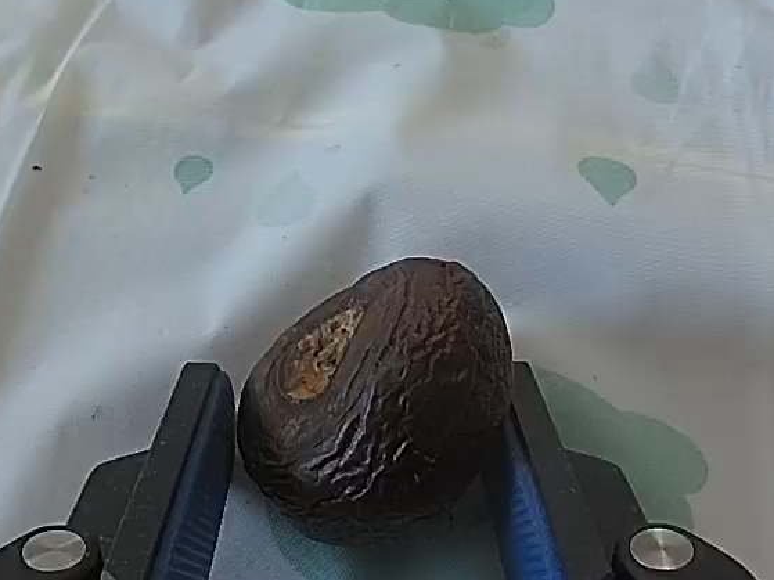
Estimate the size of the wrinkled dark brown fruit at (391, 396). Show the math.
Actual size ≈ 3.8 cm
Edge pixels: (273, 498), (498, 306)
Apparent size = √((498 − 273)² + (498 − 306)²) = 296 px
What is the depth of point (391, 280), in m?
0.111
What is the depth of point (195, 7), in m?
0.189
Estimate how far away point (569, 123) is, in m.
0.166
